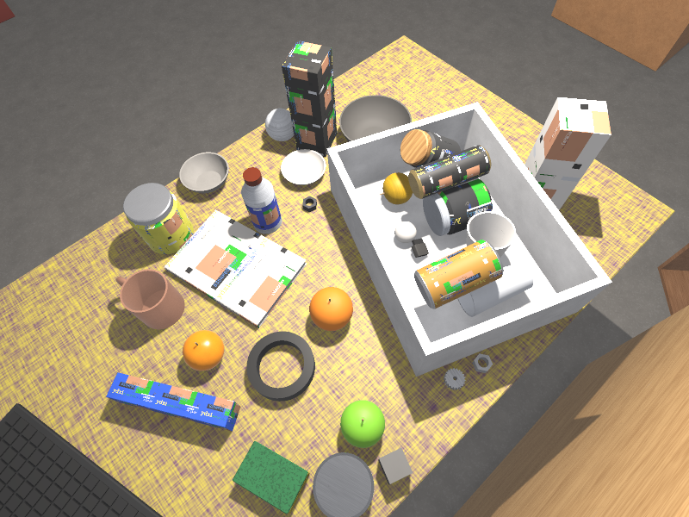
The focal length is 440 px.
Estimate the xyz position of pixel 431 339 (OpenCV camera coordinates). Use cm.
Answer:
(14.5, 13.5, 73.6)

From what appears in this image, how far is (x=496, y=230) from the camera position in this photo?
30.68 inches

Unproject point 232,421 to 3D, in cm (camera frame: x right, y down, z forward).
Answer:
(-16.9, 24.8, 67.3)

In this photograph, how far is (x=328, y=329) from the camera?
718 millimetres

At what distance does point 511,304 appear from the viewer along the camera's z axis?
761 mm

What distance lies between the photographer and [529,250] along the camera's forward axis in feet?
2.641

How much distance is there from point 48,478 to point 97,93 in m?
1.919

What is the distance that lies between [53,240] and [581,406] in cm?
182.0

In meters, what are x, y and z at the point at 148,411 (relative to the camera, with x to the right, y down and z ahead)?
(-0.309, 0.241, 0.699)

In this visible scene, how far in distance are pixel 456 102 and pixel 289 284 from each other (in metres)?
0.567

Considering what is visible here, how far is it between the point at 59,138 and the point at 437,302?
1962 millimetres

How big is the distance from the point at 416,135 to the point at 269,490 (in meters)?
0.596

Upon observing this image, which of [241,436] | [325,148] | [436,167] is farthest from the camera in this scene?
[325,148]

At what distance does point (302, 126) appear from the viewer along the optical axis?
873 mm

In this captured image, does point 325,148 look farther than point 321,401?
Yes

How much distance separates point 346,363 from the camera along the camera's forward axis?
72.5 cm

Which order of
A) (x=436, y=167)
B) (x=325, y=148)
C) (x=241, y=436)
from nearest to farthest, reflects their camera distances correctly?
(x=241, y=436) < (x=436, y=167) < (x=325, y=148)

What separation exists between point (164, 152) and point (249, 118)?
0.391 m

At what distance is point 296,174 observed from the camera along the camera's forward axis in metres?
0.909

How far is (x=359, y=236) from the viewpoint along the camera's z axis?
0.770 meters

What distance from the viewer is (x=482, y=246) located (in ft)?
2.190
